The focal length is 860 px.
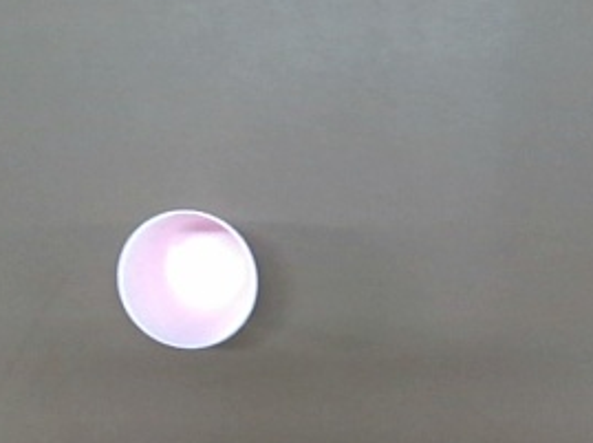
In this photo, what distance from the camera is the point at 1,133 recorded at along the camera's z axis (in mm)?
549

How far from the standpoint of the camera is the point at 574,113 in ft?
1.772

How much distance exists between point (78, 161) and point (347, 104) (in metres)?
0.172

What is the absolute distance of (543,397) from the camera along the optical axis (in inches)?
21.78

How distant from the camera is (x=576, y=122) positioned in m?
0.540

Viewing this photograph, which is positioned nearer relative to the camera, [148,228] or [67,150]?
[148,228]

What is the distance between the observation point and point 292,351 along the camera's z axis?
1.821 feet

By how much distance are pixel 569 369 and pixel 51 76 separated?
378mm

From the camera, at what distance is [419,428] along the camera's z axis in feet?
1.826

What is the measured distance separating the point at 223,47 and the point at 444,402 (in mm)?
265

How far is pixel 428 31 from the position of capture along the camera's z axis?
0.538m

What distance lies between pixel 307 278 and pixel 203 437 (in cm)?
12.8

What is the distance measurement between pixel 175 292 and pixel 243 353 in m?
0.063

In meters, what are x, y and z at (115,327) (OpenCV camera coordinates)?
(-0.118, 0.070, 0.557)

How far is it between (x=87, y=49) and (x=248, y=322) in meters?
0.196

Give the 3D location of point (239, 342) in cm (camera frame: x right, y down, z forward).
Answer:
(-3.7, 8.0, 55.6)

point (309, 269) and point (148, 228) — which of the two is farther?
point (309, 269)

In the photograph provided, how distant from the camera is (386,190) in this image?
546 mm

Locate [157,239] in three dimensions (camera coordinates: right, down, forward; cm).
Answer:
(-8.3, 1.2, 51.4)

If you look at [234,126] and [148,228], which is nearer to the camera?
[148,228]

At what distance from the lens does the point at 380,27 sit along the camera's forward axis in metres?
0.539
